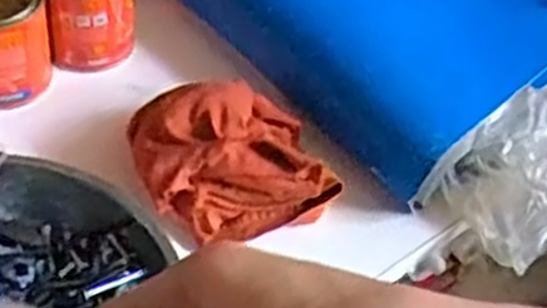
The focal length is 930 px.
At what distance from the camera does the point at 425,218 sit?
1.768ft

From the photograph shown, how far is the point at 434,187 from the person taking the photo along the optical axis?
0.524 metres

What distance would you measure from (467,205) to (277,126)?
120 millimetres

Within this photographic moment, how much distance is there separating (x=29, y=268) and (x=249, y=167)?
0.121 metres

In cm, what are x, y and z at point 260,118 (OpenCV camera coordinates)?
(-0.7, -2.1, 54.4)

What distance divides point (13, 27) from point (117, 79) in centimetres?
7.5

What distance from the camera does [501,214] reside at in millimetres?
531

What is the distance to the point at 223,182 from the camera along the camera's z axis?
507 millimetres

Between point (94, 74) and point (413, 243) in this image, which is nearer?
point (413, 243)

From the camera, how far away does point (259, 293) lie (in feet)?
0.834

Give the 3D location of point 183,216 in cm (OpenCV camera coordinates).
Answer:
(-4.7, 3.3, 49.8)

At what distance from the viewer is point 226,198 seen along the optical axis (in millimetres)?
510

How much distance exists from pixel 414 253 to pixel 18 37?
0.851ft

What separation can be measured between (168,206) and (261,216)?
0.170 feet

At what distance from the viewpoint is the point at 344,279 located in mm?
255

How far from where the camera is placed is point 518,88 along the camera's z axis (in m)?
0.547

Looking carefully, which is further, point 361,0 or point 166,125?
point 361,0

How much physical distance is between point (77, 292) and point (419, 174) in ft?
0.645

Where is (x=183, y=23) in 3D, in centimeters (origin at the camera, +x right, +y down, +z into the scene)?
(-6.1, -8.9, 63.5)

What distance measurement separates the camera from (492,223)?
0.531 m
